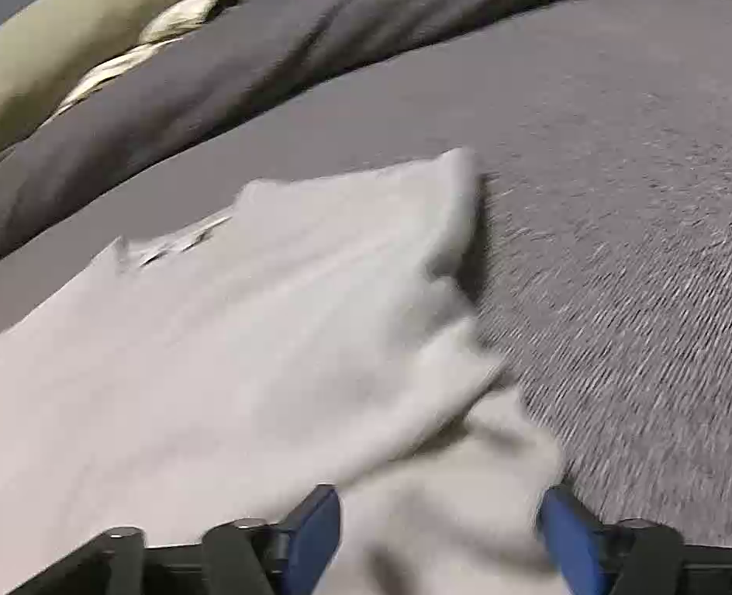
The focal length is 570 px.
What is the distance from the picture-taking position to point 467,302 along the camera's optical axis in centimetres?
26.3

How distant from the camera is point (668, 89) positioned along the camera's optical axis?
1.100ft

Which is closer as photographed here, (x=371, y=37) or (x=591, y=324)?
(x=591, y=324)

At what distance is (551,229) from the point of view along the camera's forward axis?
278 millimetres

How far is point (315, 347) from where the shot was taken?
0.837ft

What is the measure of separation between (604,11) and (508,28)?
3.91 inches

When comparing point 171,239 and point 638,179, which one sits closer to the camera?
point 638,179

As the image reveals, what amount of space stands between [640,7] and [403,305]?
0.442 metres

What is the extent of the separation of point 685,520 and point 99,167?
706 millimetres

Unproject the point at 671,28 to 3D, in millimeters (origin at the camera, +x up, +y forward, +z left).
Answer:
(240, 409, -249)

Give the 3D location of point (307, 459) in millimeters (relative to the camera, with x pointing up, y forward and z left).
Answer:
(-60, 211, 23)

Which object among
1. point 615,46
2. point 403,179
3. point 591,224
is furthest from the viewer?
point 615,46

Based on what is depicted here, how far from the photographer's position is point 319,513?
4.52 inches

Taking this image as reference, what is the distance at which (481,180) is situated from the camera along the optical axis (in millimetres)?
336

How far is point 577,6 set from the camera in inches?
20.53

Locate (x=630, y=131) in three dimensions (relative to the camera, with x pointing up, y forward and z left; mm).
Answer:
(105, 316, -156)

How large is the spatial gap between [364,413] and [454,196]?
0.123 meters

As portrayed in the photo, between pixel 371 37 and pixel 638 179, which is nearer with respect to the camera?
pixel 638 179

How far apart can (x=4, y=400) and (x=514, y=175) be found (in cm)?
40.4

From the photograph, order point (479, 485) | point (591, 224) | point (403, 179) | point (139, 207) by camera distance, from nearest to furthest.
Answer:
point (479, 485), point (591, 224), point (403, 179), point (139, 207)

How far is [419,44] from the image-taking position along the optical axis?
22.90 inches

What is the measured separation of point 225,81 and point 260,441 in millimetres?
498

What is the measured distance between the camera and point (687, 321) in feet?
0.664
